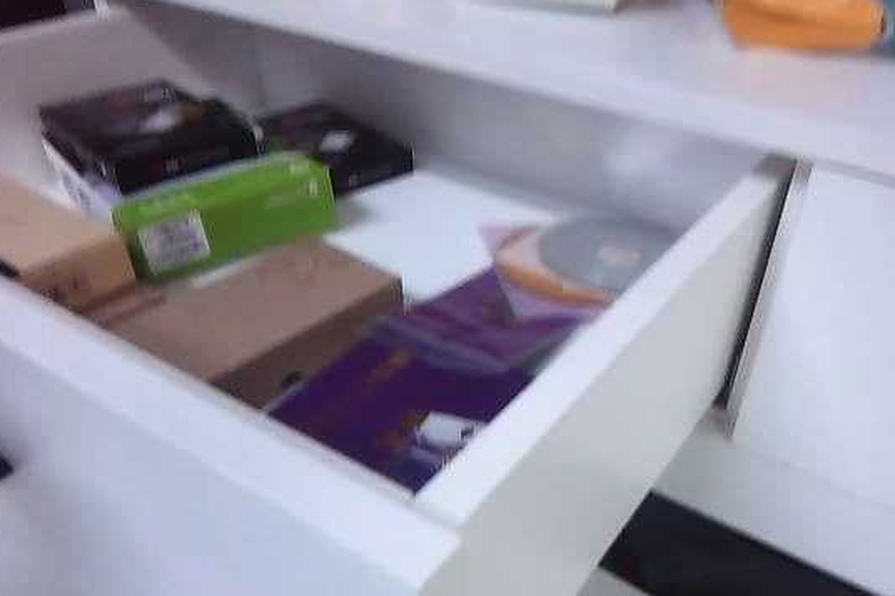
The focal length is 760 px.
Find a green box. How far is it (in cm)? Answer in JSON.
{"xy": [221, 216], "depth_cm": 50.2}
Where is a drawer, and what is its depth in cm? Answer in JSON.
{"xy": [303, 586], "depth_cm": 21.7}
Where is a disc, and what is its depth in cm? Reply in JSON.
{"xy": [600, 252], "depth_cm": 54.1}
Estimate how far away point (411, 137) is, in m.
0.671
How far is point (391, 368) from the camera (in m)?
0.403
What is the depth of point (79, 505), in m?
0.300
